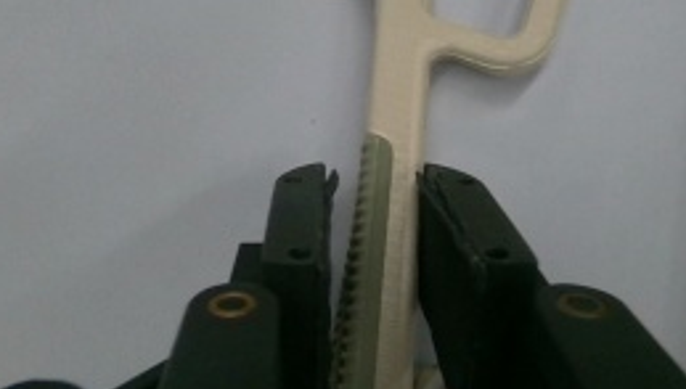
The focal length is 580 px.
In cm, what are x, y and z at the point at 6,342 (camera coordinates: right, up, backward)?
(-6.0, -2.6, -10.0)

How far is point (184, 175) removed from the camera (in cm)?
11.2

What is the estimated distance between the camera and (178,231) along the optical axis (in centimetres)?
10.8

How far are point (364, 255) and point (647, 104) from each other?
7.8cm

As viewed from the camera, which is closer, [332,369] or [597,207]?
[332,369]

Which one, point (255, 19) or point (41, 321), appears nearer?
point (41, 321)

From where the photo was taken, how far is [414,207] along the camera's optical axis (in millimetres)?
92

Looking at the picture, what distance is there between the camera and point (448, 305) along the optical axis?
80 millimetres

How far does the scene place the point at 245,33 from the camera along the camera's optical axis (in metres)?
0.12

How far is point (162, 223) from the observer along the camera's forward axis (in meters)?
0.11

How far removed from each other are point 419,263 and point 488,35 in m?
0.06

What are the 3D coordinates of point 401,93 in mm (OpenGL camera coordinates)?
(10, 18, -100)

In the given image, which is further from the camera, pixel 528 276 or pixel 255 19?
pixel 255 19

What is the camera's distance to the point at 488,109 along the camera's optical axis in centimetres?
12.2

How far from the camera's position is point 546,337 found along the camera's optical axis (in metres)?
0.07

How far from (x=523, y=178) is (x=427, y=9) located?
0.128 ft

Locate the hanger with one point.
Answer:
(401, 104)
